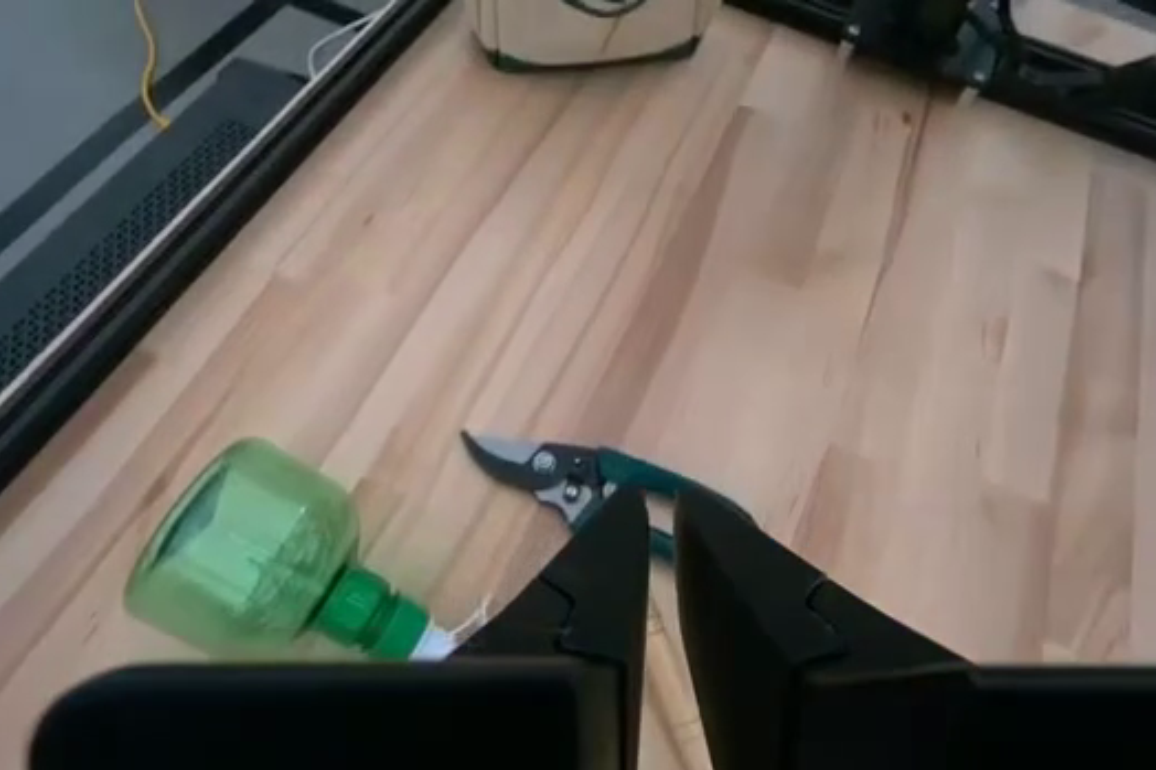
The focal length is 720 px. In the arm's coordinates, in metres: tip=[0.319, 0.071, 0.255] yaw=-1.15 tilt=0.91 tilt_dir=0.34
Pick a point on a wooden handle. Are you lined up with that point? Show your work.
Wooden handle: pixel (665, 674)
Spot straight below the gripper: (561, 740)
Error right in the image: about 0.051 m
Error up in the image: about 0.031 m
Image right, in the arm's axes = (cos(yaw), sin(yaw)) = (cos(-1.15), sin(-1.15)) = (0.408, -0.913)
Image up, in the arm's axes = (-sin(yaw), cos(yaw)) = (0.913, 0.408)
Move = error right * image right + error up * image up = 0.051 * (0.408, -0.913) + 0.031 * (0.913, 0.408) = (0.049, -0.034) m
Target = tip + move = (0.319, 0.071) + (0.049, -0.034) = (0.368, 0.037) m
Distance to move = sqrt(0.049^2 + (-0.034)^2) = 0.060 m
Lined up (within 0.02 m)? 0.060 >= 0.02, so no
